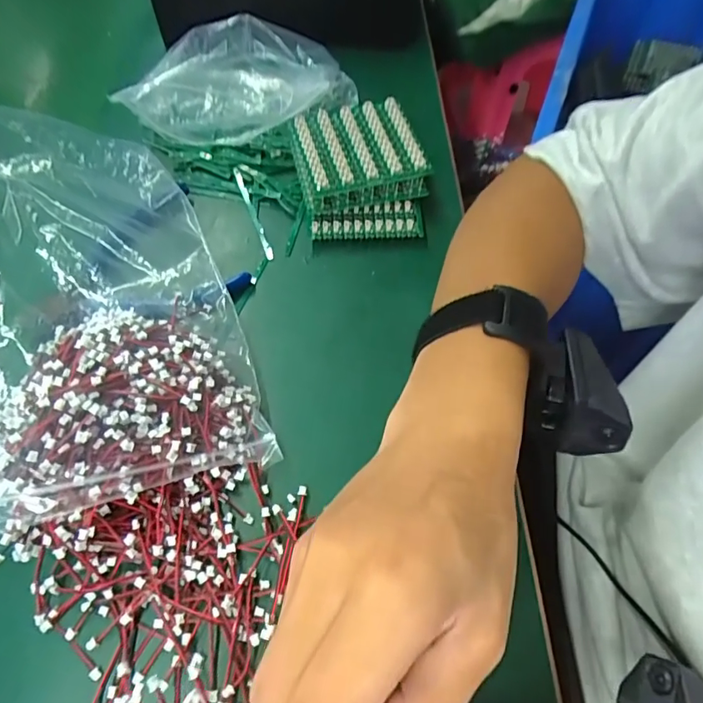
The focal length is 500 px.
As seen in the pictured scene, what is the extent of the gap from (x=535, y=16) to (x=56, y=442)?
3.599 feet

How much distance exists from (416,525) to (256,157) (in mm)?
344

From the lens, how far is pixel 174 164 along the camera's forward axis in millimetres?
398

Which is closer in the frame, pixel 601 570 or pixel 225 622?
pixel 225 622

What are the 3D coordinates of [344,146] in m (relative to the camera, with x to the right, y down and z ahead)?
(-0.005, -0.153, 0.371)

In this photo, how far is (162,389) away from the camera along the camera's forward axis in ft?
0.864

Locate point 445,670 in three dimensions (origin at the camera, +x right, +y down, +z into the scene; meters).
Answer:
(0.029, 0.097, 0.152)

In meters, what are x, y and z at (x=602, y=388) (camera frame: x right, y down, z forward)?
(0.116, 0.017, 0.230)

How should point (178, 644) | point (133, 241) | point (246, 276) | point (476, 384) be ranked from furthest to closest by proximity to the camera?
point (246, 276)
point (133, 241)
point (178, 644)
point (476, 384)

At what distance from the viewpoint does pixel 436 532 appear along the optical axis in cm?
15.1

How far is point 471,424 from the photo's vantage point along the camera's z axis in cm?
19.5

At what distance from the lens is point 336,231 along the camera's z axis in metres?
0.357

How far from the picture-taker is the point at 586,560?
363mm

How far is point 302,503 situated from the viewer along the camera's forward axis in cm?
27.1

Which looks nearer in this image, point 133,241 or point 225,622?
point 225,622

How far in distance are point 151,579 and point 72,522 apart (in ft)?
0.154

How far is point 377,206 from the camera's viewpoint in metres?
0.361

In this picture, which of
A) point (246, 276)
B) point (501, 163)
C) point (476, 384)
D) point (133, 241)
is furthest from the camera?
point (501, 163)

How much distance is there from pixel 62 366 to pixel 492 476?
217mm

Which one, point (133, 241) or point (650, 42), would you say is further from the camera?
point (650, 42)

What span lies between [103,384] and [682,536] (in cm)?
32.8

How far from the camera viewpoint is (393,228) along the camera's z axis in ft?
1.167

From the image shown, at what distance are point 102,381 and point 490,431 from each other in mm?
190
